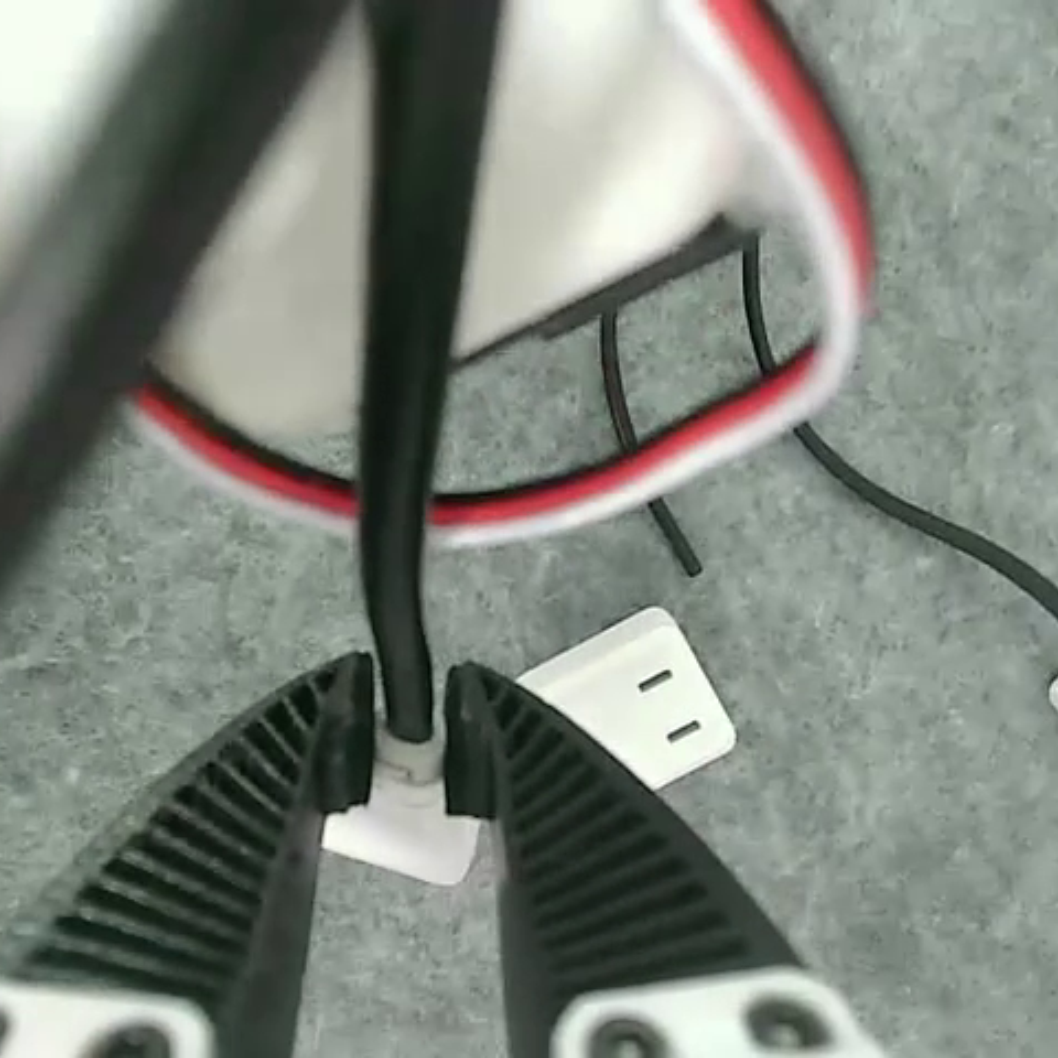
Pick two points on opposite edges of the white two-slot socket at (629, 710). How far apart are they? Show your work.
Physical size ≈ 3.6 cm
Edge pixels: (590, 638), (670, 784)
Size in pixels = √((670 - 590)² + (784 - 638)²) = 166 px
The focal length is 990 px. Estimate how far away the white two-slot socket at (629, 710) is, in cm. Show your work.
Distance from the camera = focal length · physical size / size in pixels = 990 · 3.6 / 166 = 21.5 cm
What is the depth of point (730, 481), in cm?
22.4
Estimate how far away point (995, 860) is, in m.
0.236
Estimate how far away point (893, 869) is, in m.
0.233
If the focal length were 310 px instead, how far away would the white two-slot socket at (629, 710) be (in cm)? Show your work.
Distance from the camera = focal length · physical size / size in pixels = 310 · 3.6 / 166 = 6.7 cm
